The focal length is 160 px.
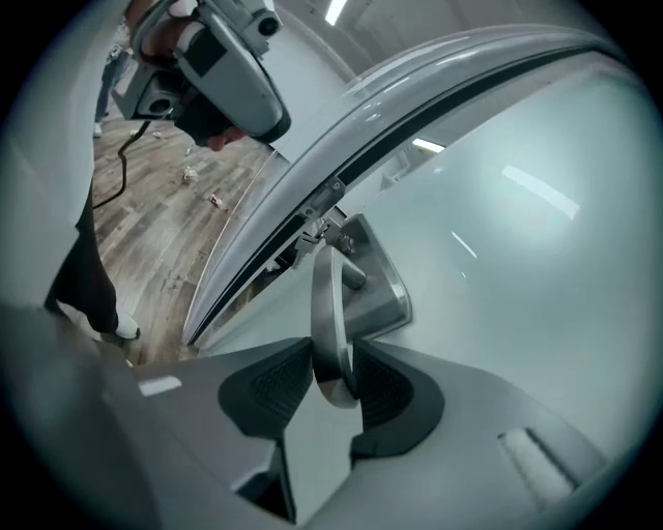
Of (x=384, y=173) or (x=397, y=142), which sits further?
(x=384, y=173)

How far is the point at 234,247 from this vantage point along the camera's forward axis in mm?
258

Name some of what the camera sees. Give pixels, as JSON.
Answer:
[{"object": "lever handle", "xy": [332, 322]}]

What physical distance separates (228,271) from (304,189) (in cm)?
23.0

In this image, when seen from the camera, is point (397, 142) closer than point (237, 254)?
Yes

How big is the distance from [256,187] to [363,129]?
221.4 centimetres

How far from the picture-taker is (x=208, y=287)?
1.097 ft

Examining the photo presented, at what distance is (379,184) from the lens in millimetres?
4042

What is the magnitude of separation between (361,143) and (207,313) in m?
0.553

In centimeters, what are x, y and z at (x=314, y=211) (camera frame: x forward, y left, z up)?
(20.8, 2.5, 6.8)

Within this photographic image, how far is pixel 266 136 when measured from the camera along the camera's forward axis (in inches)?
3.04

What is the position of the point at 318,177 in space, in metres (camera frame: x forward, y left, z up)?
(0.183, 0.018, 0.106)

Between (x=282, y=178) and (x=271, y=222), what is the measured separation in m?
0.066

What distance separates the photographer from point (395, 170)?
3887 mm

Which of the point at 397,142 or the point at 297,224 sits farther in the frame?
the point at 297,224

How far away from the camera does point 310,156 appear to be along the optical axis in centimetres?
17.6

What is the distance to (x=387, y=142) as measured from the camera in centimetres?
15.3

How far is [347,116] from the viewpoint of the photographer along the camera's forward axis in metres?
0.156
